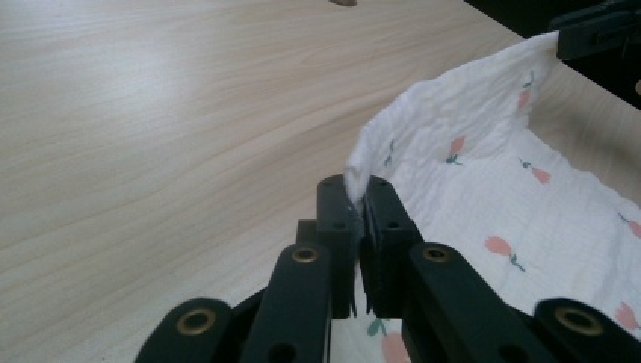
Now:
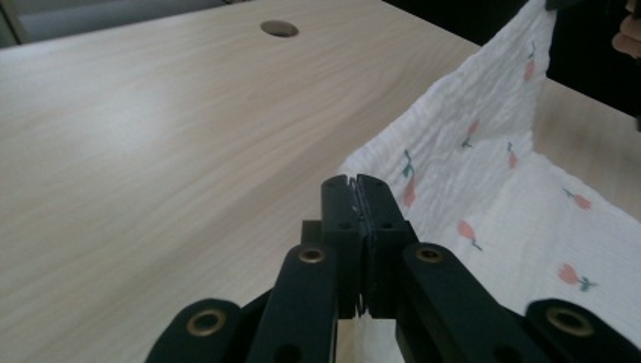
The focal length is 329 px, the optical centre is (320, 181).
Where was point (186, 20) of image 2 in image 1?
out of view
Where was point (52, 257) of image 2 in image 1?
[60, 208]
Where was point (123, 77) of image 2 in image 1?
[164, 14]
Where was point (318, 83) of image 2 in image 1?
[378, 60]
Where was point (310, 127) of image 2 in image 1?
[370, 105]
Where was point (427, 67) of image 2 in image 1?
hidden
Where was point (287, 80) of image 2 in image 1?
[345, 50]
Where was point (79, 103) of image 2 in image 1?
[111, 33]
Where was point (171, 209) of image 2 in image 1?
[210, 172]
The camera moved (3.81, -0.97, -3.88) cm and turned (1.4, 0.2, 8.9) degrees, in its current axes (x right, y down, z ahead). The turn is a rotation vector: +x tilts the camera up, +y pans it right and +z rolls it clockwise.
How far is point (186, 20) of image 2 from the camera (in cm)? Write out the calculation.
In image 1: out of view, so can't triangulate
Estimated depth ≈ 39.0 cm
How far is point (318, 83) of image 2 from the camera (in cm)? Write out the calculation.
In image 1: (378, 60)
Lens distortion: small
Corrected for the turn = (378, 60) rotated by (-1.4, -0.2, -8.9) degrees = (358, 62)
Shift in x = 358 − 318 = 40 px
Pixels from centre = 358 − 320 = 38 px
Depth = (focal length × move right − pixels from centre × move ahead) / shift = (329 × 3.81 − 38 × (-3.88)) / 40 = (1253.49 − (-147.44)) / 40 = 1400.93 / 40 = 35.0 cm
